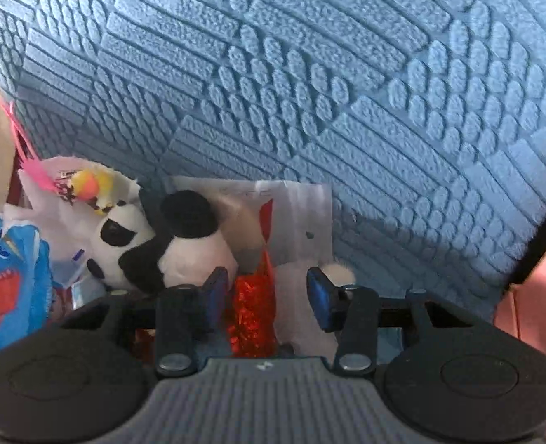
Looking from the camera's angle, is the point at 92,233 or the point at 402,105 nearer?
the point at 402,105

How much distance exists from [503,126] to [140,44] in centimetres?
16.8

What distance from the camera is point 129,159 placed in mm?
188

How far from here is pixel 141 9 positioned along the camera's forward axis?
0.10 metres

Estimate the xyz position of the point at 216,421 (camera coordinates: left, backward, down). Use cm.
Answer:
(0.9, -4.2, 3.4)

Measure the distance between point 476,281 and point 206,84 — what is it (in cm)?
19.6

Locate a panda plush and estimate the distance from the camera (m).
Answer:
(162, 243), 0.192 m

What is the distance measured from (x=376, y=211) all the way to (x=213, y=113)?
4.05 inches

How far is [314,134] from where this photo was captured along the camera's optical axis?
0.458ft

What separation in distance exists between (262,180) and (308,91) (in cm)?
6.9

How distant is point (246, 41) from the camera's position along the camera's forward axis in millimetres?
110

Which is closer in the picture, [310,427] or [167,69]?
[310,427]

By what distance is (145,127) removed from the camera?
0.539 ft

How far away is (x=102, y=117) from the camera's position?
0.538 feet

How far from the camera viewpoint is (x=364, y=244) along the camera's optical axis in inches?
7.42

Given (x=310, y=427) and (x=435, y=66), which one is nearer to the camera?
(x=310, y=427)

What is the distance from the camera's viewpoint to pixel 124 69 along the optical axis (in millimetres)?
131

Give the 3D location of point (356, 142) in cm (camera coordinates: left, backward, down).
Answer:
(-3.9, -13.6, -3.7)
